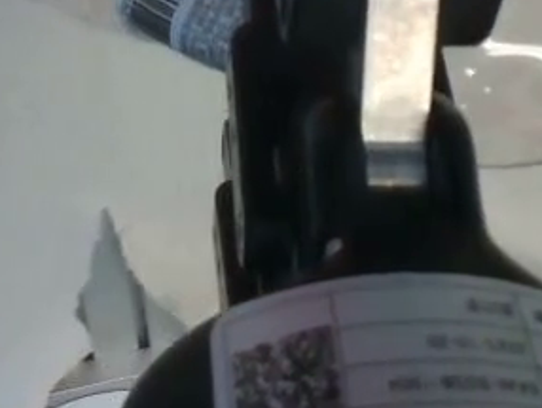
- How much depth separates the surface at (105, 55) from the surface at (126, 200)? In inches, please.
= 3.7
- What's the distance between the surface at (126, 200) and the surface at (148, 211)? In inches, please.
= 0.8
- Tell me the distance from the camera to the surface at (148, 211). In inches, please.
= 27.1
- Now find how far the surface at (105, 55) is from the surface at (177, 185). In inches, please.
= 4.7
